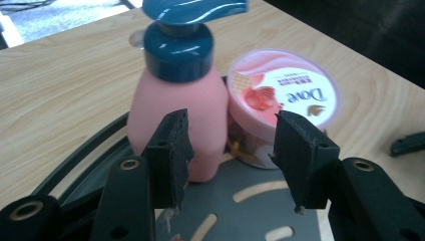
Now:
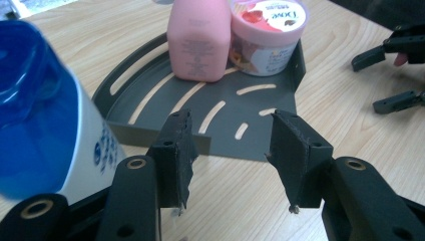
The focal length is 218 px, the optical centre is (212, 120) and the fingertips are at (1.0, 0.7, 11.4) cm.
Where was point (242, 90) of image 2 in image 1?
[240, 194]
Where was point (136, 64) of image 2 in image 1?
[87, 159]
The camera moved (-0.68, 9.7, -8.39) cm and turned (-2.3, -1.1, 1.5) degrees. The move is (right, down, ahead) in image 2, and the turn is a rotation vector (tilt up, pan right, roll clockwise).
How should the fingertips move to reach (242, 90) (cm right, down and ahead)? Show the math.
Match in image 1: (240, 194)
Lens distortion: small
Without the rotation = (240, 194) rotated by (2.3, 1.1, -1.5) degrees = (246, 184)
Parallax in y = 184 - 90 = 94 px
Pixels from centre = 184 - 120 = 64 px
Depth = (focal length · move down - pixels from centre · move ahead) / parallax = (218 · 9.7 - 64 · (-8.39)) / 94 = (2114.6 - (-536.96)) / 94 = 2651.56 / 94 = 28.2 cm
Right of the camera = (x - centre x) · depth / focal length = (242 - 212) · 28.2 / 218 = 3.9 cm
Down from the camera = (y - centre y) · depth / focal length = (90 - 120) · 28.2 / 218 = -3.9 cm
Offset = (right, down, depth) - fingertips = (3.9, -3.9, 28.2) - (1.0, 0.7, 11.4) = (2.9, -4.6, 16.8) cm
Is that point where the fingertips would close? no
